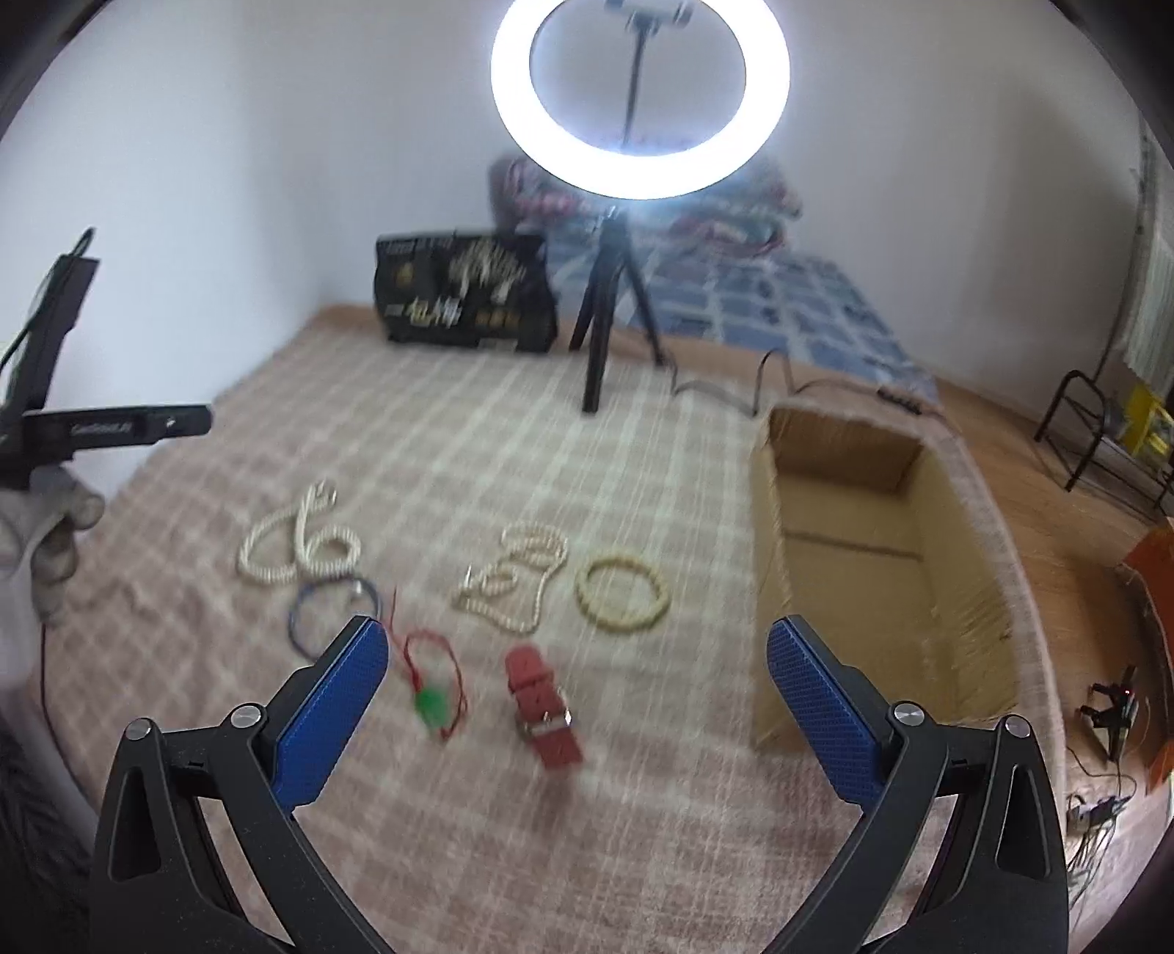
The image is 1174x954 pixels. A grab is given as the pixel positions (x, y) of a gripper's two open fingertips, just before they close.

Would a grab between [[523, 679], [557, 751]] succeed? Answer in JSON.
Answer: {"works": false, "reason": "too_narrow"}

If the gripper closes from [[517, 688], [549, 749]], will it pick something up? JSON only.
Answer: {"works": false, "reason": "too_narrow"}

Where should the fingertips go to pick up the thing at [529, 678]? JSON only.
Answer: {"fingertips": [[498, 728], [580, 699]]}

